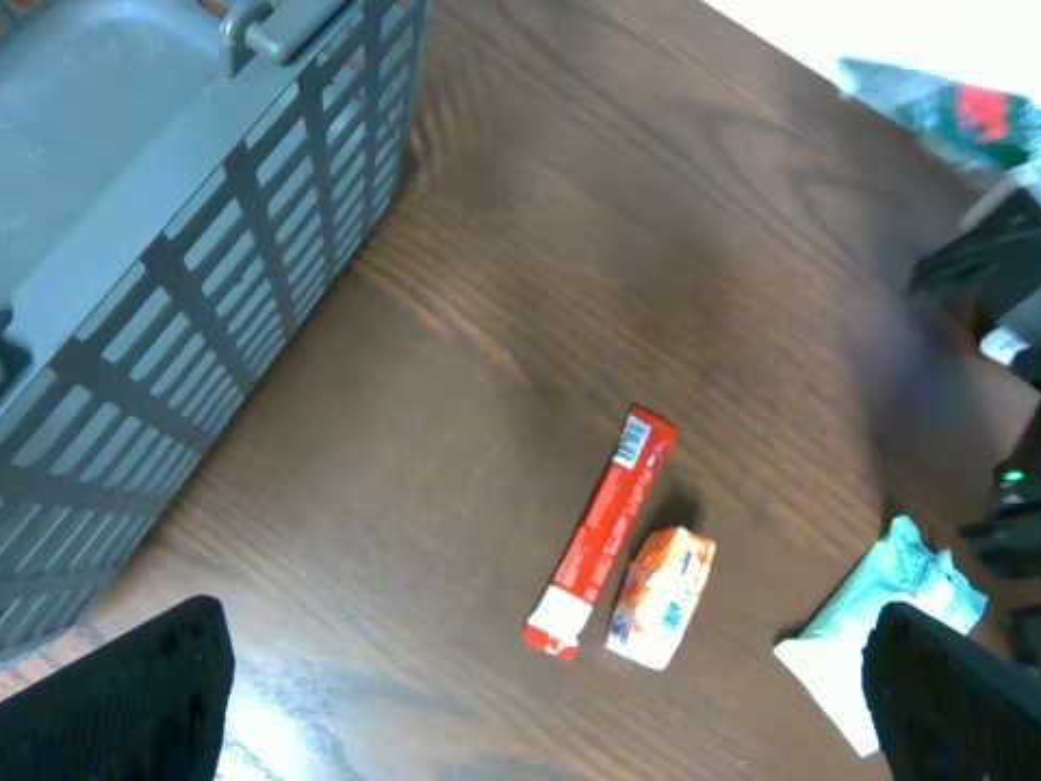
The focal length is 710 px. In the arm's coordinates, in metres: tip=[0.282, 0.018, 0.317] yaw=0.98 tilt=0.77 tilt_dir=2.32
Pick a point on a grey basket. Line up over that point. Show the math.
Grey basket: at (35, 434)
Going straight down, the gripper lands at: (428, 606)
Offset right in the picture: about -0.124 m
Offset up in the picture: about 0.049 m
Picture right, in the arm's axes = (cos(yaw), sin(yaw)) = (cos(0.98), sin(0.98)) = (0.557, 0.830)
Picture up, in the arm's axes = (-sin(yaw), cos(yaw)) = (-0.830, 0.557)
Move = offset right * picture right + offset up * picture up = -0.124 * (0.557, 0.830) + 0.049 * (-0.830, 0.557) = (-0.110, -0.076) m
Goal = tip + move = (0.282, 0.018) + (-0.110, -0.076) = (0.172, -0.058) m
Distance to move = sqrt((-0.110)^2 + (-0.076)^2) = 0.134 m
Lined up to begin with (within 0.02 m)? 0.134 >= 0.02, so no
